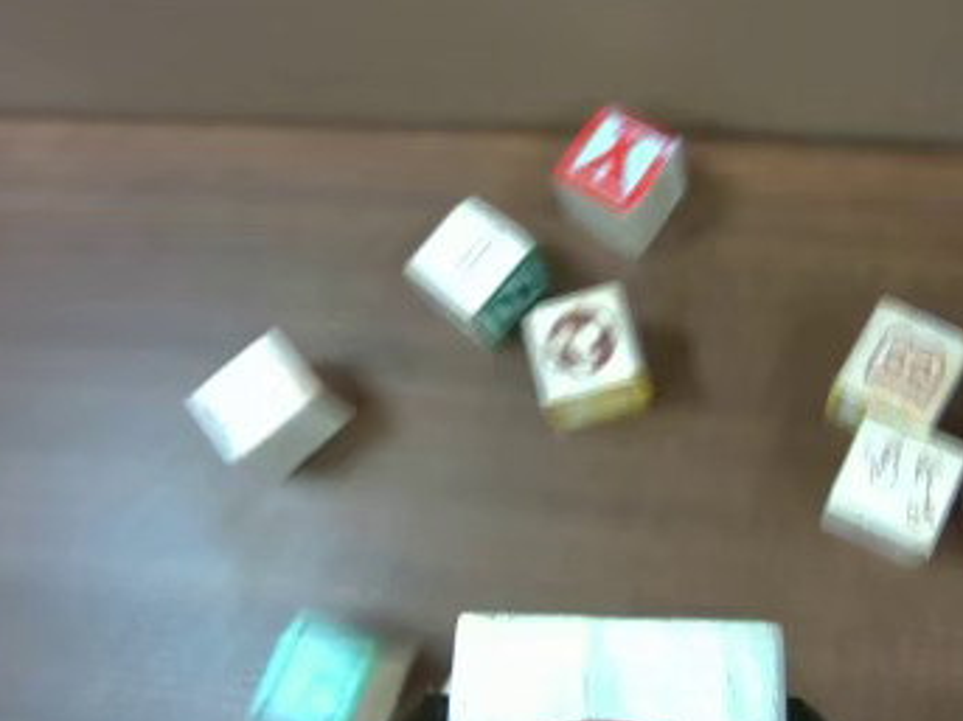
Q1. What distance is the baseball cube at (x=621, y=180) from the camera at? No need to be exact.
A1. 29 centimeters

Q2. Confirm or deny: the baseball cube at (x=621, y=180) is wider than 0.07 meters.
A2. No

